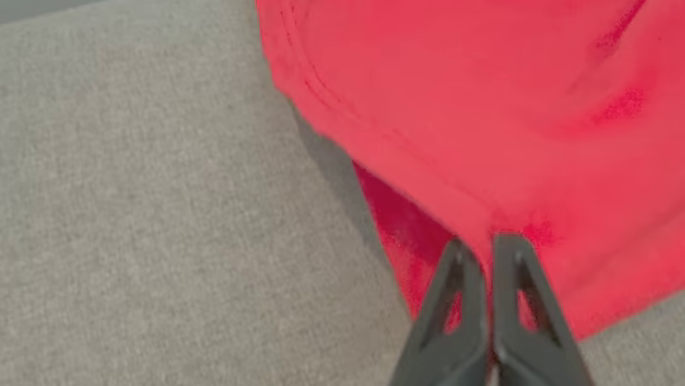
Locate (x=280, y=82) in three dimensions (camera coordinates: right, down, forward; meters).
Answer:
(-0.024, -0.046, 0.272)

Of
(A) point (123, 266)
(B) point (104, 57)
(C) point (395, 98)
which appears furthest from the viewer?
(B) point (104, 57)

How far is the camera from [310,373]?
242 mm

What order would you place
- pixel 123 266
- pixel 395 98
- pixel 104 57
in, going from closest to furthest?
pixel 395 98 < pixel 123 266 < pixel 104 57

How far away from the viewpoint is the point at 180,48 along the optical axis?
0.326 m

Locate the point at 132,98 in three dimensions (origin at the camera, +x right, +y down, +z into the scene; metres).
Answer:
(-0.093, -0.043, 0.315)

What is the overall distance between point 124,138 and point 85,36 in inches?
2.81

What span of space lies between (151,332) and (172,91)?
4.46 inches

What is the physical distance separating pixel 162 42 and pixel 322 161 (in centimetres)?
10.8

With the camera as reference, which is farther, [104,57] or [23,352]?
[104,57]

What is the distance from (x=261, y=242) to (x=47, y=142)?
11.2cm

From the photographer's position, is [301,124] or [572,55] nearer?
[572,55]

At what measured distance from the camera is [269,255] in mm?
265

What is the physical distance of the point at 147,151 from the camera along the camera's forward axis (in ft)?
0.978

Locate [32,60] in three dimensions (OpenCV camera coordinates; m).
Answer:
(-0.144, -0.063, 0.338)

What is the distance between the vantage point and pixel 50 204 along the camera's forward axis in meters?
0.294

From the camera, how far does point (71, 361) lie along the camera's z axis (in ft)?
0.856

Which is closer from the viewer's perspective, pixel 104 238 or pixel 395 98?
pixel 395 98

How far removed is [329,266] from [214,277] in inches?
1.77

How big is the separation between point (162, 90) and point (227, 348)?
0.129 m

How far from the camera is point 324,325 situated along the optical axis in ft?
0.816

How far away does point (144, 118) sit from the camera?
0.308 meters

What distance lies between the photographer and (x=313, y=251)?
0.263 m
